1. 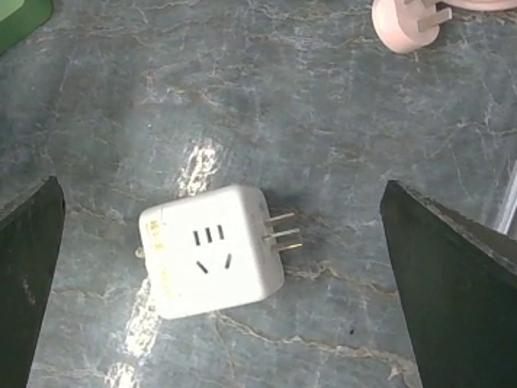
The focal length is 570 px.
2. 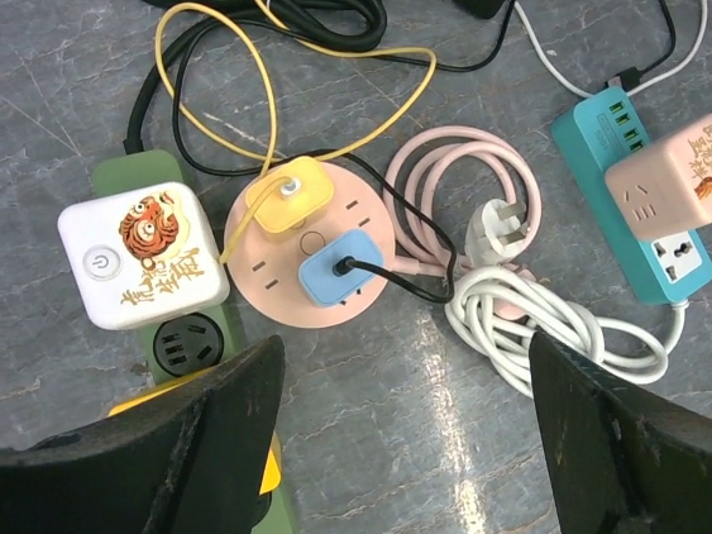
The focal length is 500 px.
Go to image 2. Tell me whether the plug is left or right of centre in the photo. right
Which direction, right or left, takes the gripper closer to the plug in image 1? right
